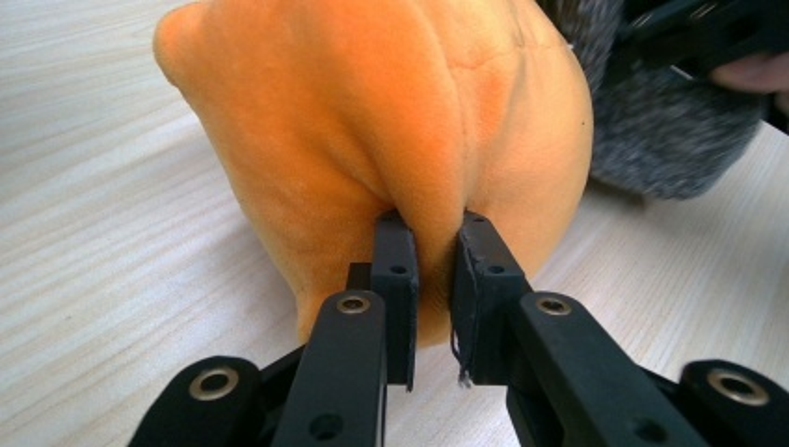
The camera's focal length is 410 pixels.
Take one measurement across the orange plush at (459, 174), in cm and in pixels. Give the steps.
True size ≈ 10.1 cm
Edges: (227, 174), (585, 174)
Size in the image = 585 - 227 = 358 px
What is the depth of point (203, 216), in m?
0.16
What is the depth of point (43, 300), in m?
0.13
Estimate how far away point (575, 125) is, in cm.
12.5
